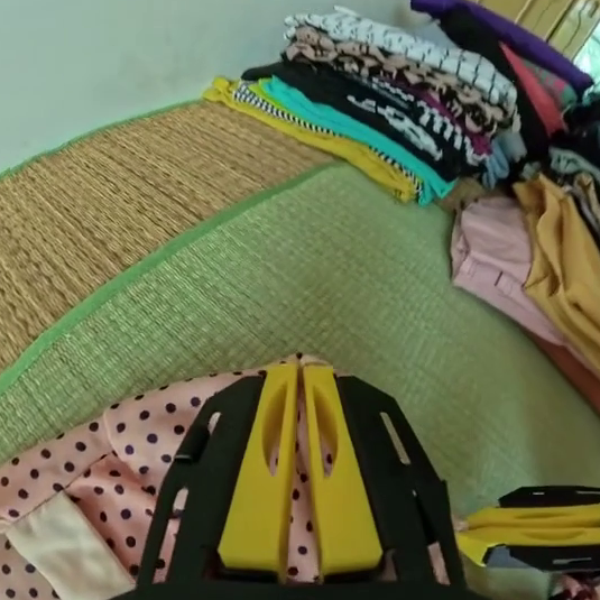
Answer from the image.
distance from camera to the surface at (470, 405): 10.7 inches.
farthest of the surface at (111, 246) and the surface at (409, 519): The surface at (111, 246).
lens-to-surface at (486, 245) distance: 14.2 inches.
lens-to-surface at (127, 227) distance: 11.2 inches.
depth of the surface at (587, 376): 12.5 inches.
